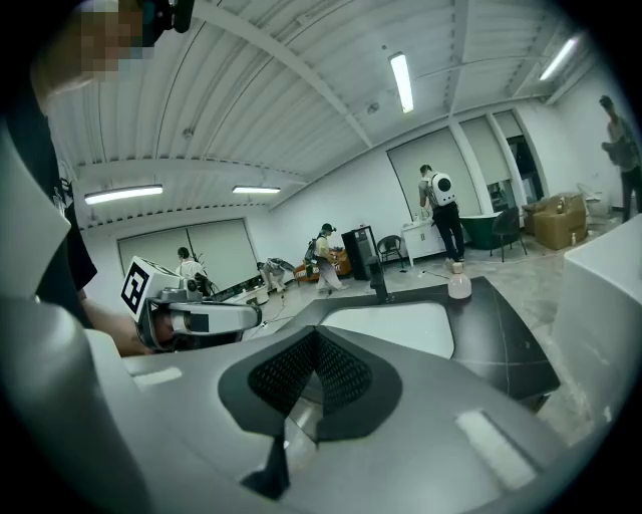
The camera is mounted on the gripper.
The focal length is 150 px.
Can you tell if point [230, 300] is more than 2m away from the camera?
Yes
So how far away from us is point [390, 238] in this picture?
The camera is 3.13m from point [390, 238].
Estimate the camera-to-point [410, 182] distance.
It's 2.84m away.
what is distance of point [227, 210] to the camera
Estimated at 3.90m.
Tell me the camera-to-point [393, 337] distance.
Estimated at 0.40m.
